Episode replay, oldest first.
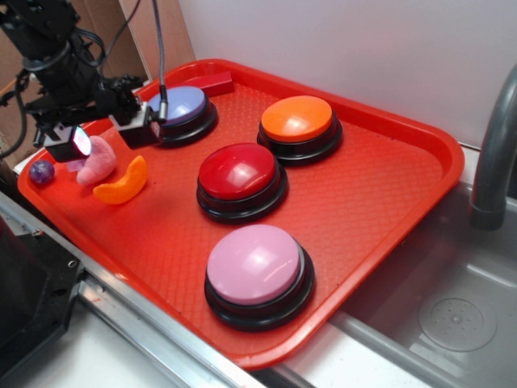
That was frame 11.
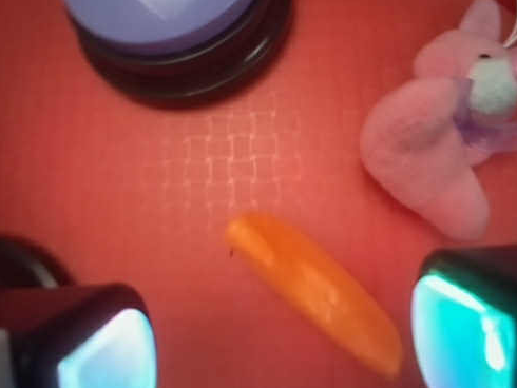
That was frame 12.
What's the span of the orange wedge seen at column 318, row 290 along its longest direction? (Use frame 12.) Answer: ~0.059m
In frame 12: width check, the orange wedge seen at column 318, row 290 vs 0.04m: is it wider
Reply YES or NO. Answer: NO
